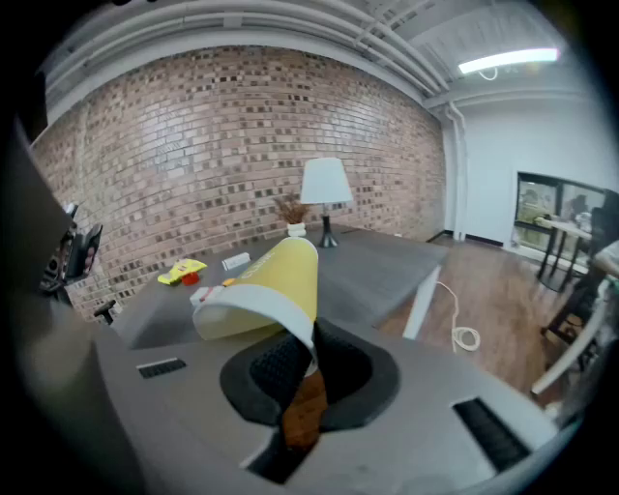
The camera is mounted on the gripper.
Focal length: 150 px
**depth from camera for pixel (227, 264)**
~54.3 cm

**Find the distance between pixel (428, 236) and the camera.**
~211.0 cm

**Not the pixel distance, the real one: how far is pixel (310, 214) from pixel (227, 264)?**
~74.3 cm

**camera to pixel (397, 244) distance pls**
~55.6 cm

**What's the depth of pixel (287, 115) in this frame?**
~83.1 cm

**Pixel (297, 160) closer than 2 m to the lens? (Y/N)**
Y

